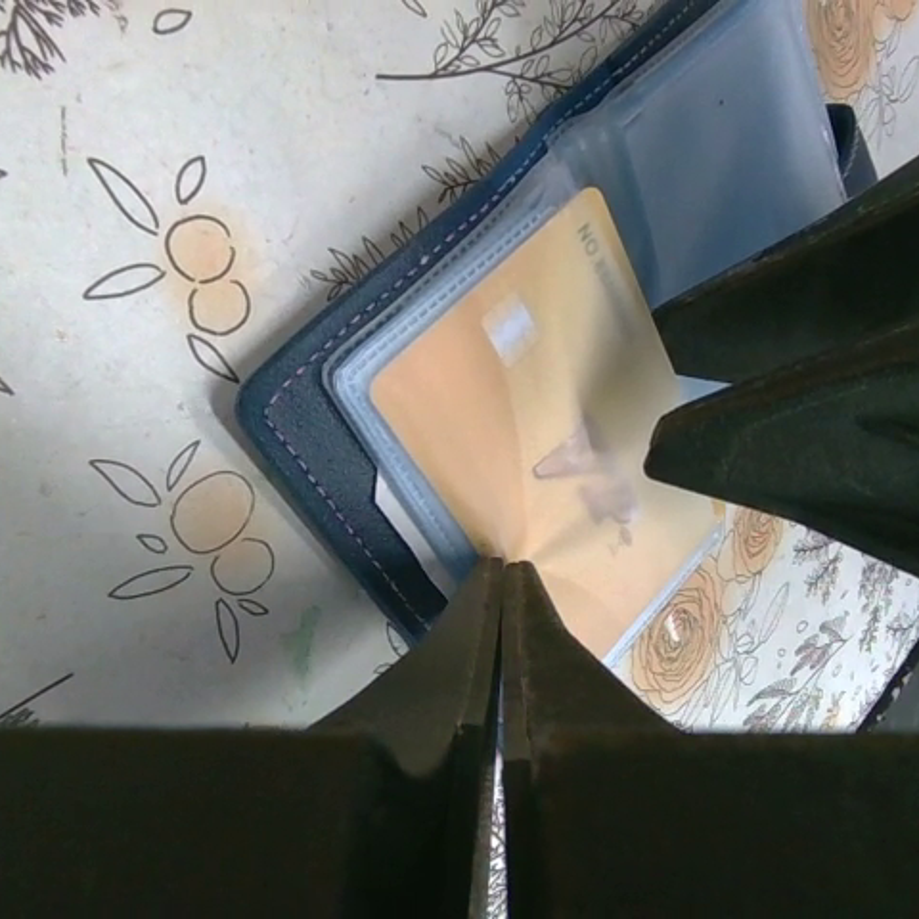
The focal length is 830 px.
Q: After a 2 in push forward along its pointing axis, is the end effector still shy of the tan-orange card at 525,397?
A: no
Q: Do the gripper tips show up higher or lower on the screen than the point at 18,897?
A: higher
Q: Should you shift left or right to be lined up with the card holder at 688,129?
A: right
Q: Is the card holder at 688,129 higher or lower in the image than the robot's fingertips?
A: higher
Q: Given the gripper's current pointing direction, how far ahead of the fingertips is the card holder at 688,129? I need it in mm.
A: 71 mm
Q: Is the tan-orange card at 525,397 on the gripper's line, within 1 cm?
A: no
